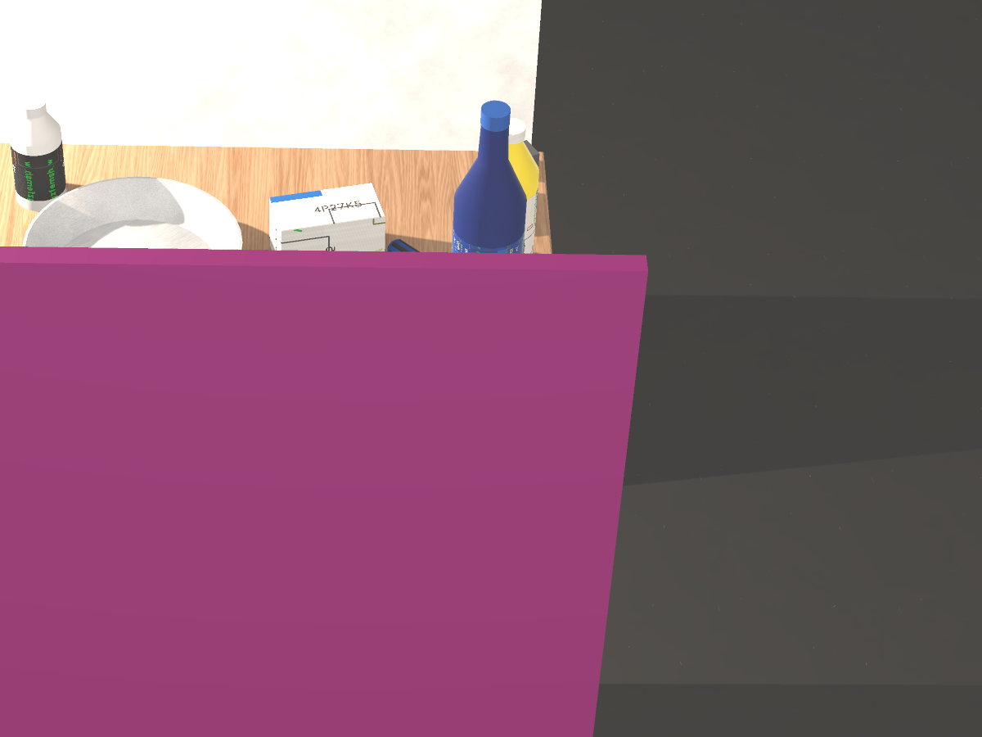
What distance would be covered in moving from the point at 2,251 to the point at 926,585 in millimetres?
2021

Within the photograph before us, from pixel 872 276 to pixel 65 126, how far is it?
154.5cm

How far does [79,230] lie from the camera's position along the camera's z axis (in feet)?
8.86

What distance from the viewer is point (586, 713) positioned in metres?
2.28

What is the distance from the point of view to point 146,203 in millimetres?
2722

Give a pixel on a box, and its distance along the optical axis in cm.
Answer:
[328, 220], 263.5 cm

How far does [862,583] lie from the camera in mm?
3569

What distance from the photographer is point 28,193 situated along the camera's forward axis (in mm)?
2719

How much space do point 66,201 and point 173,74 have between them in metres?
0.47

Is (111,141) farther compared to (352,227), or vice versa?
(111,141)

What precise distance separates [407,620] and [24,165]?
82.0 centimetres

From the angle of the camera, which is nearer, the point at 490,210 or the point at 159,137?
the point at 490,210

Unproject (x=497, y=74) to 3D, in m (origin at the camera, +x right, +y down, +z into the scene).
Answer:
(0.009, -0.384, 3.128)

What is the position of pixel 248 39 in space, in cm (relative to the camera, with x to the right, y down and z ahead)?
(-31.3, -42.3, 307.7)

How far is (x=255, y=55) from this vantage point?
121.82 inches

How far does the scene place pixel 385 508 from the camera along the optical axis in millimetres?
2082

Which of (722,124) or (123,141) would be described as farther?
(722,124)

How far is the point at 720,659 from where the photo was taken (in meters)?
3.45
